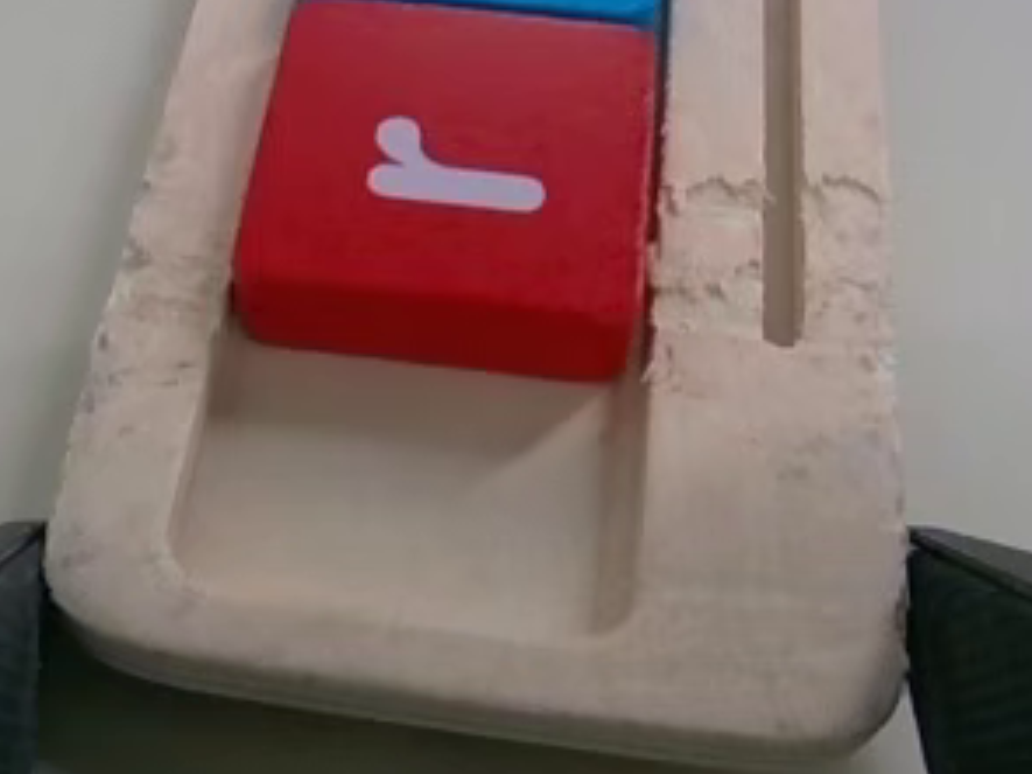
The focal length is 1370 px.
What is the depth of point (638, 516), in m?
0.095
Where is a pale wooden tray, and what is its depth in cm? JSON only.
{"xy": [648, 565], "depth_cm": 9.2}
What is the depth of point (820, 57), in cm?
11.5
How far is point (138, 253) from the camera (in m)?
0.107
